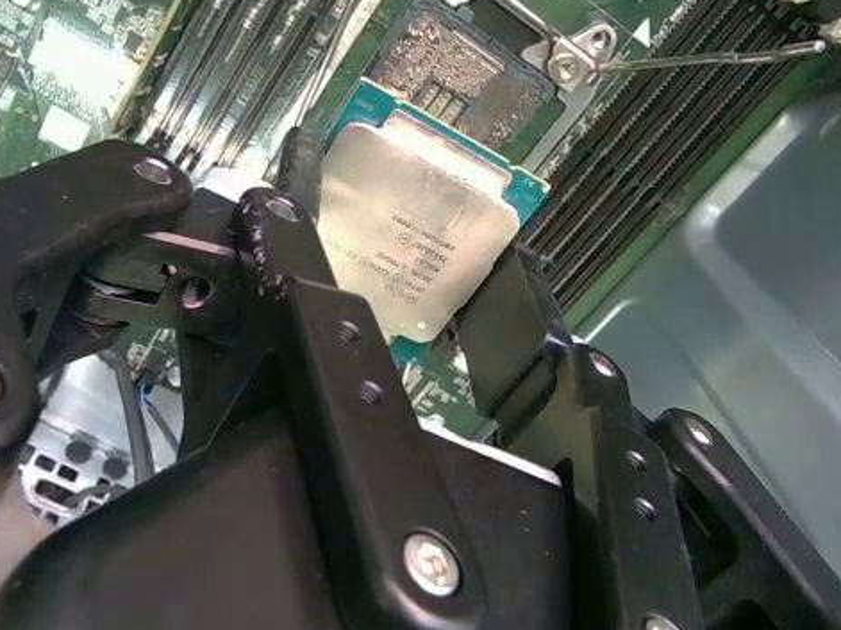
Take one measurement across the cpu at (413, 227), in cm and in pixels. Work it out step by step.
Physical size ≈ 4.1 cm
Edge pixels: (323, 173), (488, 272)
Apparent size = √((488 - 323)² + (272 - 173)²) = 192 px
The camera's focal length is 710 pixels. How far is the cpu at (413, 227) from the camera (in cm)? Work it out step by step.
Distance = focal length × physical size / apparent size = 710 × 4.1 / 192 = 15.2 cm
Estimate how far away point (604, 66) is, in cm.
21.3
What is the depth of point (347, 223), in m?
0.14
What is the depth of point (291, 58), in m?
0.21
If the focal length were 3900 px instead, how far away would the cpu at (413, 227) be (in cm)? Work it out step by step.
Distance = focal length × physical size / apparent size = 3900 × 4.1 / 192 = 83.3 cm
